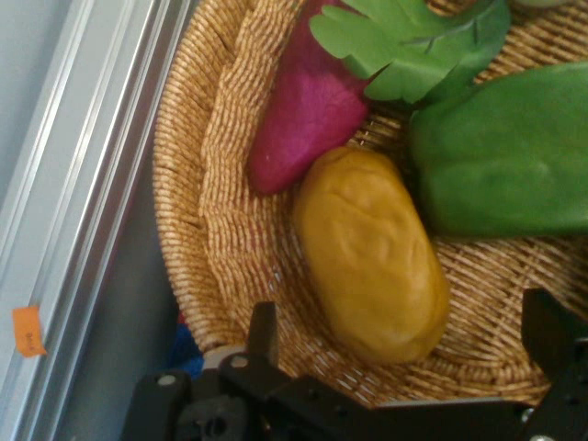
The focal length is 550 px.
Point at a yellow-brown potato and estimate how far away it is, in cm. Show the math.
Position in the image: (372, 253)
Edges: (325, 154), (413, 361)
Size in pixels = √((413 − 325)² + (361 − 154)²) = 225 px
Actual size ≈ 9.0 cm
Distance from the camera = focal length × actual size ÷ size in pixels = 550 × 9.0 ÷ 225 = 22.0 cm
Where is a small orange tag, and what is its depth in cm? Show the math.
Position in the image: (28, 332)
Edges: (23, 306), (32, 356)
Size in pixels = √((32 − 23)² + (356 − 306)²) = 51 px
Actual size ≈ 3.3 cm
Distance from the camera = focal length × actual size ÷ size in pixels = 550 × 3.3 ÷ 51 = 35.6 cm
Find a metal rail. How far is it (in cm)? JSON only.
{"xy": [84, 203], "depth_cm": 37.0}
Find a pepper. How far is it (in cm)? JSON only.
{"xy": [504, 156], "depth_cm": 19.9}
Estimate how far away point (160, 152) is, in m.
0.213
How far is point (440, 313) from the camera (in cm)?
21.1
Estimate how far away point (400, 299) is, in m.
0.203
